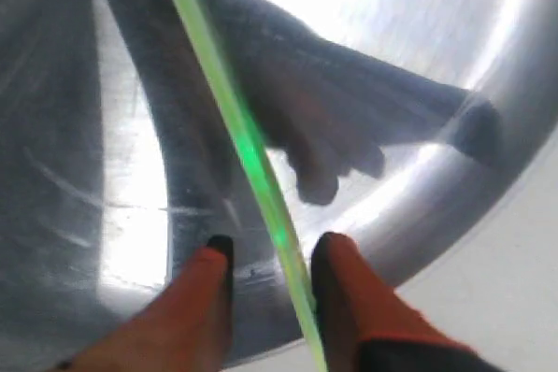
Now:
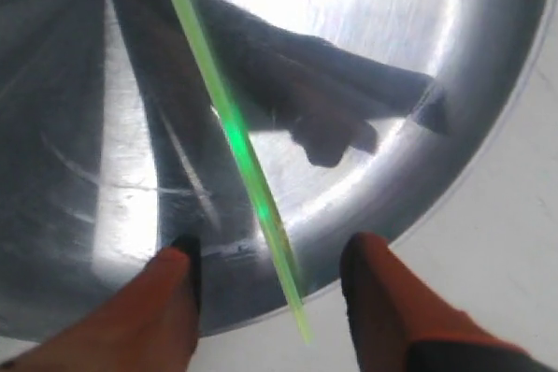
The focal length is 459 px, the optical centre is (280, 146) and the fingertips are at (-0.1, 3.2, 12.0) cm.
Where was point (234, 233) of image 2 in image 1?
[246, 255]
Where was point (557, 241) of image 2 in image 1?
out of view
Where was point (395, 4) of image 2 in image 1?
out of view
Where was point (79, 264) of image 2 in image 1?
[76, 293]
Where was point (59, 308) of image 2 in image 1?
[54, 342]
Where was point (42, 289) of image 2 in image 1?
[35, 320]
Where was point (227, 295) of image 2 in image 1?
[239, 324]
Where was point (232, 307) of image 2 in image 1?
[244, 338]
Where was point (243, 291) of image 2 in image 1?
[257, 318]
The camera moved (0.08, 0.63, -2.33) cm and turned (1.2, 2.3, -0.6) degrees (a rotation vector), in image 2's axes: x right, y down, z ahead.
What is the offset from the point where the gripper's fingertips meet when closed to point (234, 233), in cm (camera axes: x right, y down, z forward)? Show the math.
In image 1: (246, 255)
Lens distortion: small
Without the rotation = (246, 255) rotated by (-1.2, -2.3, 0.6) degrees = (226, 265)
Shift in y = 265 − 233 = 32 px
Pixels from centre = 265 − 146 = 119 px
Depth = (focal length × move down − pixels from centre × move ahead) ÷ shift = (459 × 0.63 − 119 × (-2.33)) ÷ 32 = (289.17 − (-277.27)) ÷ 32 = 566.44 ÷ 32 = 17.7 cm
Right of the camera = (x − centre x) × depth ÷ focal length = (234 − 280) × 17.7 ÷ 459 = -1.8 cm
Down from the camera = (y − centre y) × depth ÷ focal length = (233 − 146) × 17.7 ÷ 459 = 3.4 cm
From the fingertips = (right, down, depth) − fingertips = (-1.8, 3.4, 17.7) − (-0.1, 3.2, 12.0) = (-1.7, 0.2, 5.7) cm
If I closed now, would that point be between the fingertips? no
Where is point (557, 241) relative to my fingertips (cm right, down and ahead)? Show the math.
In image 1: out of view, so can't triangulate
Depth ≈ 19.3 cm
Right of the camera = (x − centre x) × depth ÷ focal length = (557 − 280) × 19.3 ÷ 459 = 11.6 cm
Down from the camera = (y − centre y) × depth ÷ focal length = (241 − 146) × 19.3 ÷ 459 = 4.0 cm
From the fingertips = (right, down, depth) − fingertips = (11.6, 4.0, 19.3) − (-0.1, 3.2, 12.0) = (11.7, 0.8, 7.3) cm
If I closed now, would that point be between the fingertips? no
